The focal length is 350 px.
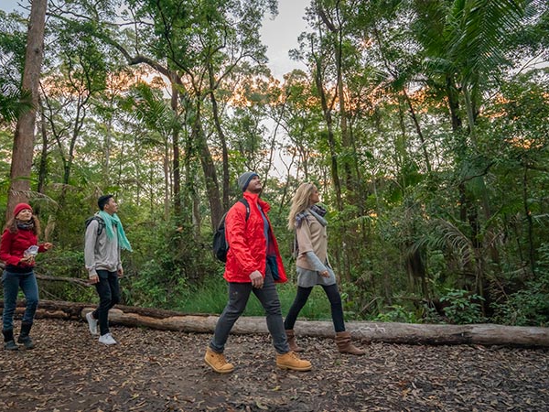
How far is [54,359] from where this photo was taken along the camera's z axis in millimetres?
3861

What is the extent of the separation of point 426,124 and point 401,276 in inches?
408

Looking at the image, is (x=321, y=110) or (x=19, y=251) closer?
(x=19, y=251)

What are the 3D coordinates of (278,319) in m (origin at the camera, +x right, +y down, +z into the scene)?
(0.03, 1.09, 3.35)

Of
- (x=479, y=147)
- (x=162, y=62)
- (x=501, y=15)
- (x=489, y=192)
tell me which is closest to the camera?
(x=501, y=15)

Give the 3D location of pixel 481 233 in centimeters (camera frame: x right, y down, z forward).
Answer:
(333, 45, 588)

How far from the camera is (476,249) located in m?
5.55

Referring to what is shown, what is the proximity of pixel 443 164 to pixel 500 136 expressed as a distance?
182cm

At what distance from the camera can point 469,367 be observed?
365cm

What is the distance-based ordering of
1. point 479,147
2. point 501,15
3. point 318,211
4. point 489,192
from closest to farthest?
point 318,211 < point 501,15 < point 479,147 < point 489,192

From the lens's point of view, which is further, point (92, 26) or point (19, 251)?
point (92, 26)

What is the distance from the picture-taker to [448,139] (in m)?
6.39

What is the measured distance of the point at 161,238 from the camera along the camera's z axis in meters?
7.68

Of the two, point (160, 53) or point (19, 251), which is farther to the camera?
point (160, 53)

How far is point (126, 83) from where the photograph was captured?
506 inches

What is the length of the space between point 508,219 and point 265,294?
242 inches

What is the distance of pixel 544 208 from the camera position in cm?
614

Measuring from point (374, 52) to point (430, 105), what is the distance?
3.52 meters

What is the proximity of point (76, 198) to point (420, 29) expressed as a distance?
33.9 ft

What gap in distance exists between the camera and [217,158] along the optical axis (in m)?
16.9

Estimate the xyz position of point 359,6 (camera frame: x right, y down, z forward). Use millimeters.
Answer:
(2092, -4972, 8884)

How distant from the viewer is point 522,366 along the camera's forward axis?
145 inches

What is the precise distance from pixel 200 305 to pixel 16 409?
354cm
